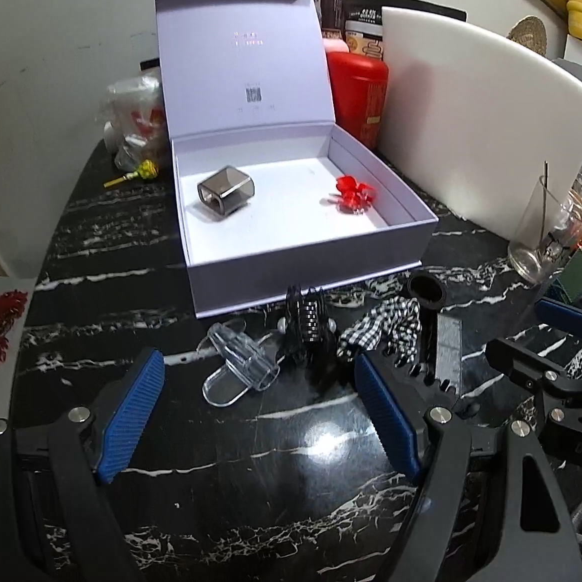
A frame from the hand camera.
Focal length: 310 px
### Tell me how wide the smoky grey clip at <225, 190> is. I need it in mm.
57 mm

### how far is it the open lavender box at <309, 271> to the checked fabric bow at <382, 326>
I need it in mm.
77 mm

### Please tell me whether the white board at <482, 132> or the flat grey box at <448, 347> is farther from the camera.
the white board

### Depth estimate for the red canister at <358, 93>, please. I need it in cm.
35.6 cm

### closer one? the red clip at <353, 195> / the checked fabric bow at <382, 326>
the checked fabric bow

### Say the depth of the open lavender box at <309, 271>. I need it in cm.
24.4 cm

